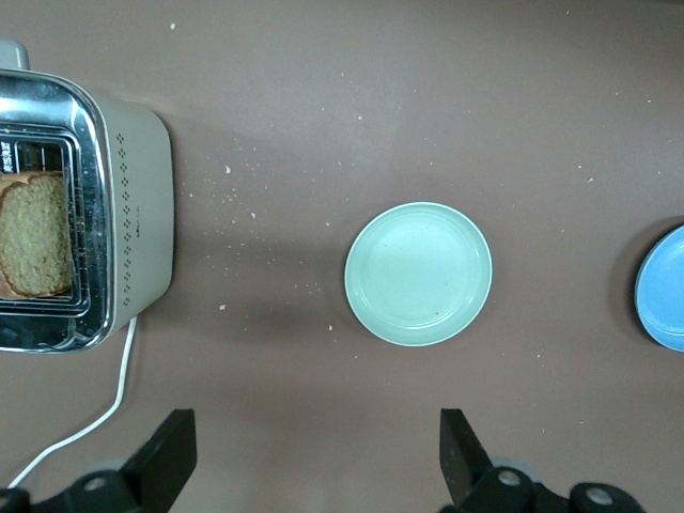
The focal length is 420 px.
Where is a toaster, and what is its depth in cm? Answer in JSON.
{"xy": [108, 144], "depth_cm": 35.8}
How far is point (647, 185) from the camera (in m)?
0.564
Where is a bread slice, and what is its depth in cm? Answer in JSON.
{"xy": [34, 219], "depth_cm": 34.3}
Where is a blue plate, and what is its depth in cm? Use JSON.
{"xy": [658, 293], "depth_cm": 58.9}
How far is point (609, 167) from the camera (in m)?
0.555
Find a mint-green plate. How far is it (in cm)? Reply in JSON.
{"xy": [419, 262], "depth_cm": 56.3}
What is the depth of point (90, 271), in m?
0.369
